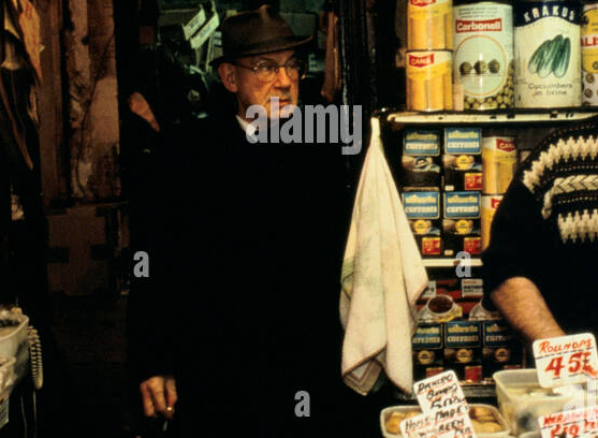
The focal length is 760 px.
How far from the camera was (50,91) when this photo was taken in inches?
172

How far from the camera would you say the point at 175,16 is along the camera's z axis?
6.72 m

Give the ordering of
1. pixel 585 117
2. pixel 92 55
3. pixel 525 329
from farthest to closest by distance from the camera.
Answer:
pixel 92 55
pixel 585 117
pixel 525 329

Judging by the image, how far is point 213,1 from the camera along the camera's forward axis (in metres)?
6.38

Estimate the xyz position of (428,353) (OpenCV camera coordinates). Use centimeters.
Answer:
(55, 56, 323)

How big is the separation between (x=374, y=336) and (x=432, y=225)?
21.6 inches

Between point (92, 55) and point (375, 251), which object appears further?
point (92, 55)

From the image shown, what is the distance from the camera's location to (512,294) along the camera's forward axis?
256 centimetres

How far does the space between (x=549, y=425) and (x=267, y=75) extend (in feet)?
5.30

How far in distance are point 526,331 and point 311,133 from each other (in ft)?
3.60

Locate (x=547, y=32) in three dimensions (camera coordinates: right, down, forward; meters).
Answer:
(0.99, -0.74, 2.99)

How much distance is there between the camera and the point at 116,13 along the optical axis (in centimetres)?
441

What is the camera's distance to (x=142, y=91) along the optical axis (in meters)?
4.88

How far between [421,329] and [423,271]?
1.27 feet

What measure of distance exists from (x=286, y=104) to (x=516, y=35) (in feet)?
3.29

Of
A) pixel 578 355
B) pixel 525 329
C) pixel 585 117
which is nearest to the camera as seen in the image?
pixel 578 355

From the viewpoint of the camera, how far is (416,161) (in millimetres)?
3119

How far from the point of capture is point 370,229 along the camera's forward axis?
2.91m

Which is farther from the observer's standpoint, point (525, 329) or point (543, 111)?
point (543, 111)

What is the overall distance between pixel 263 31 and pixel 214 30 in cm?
348

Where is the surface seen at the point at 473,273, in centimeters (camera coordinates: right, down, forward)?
(72, 22, 316)

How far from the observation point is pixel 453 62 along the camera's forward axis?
10.0ft
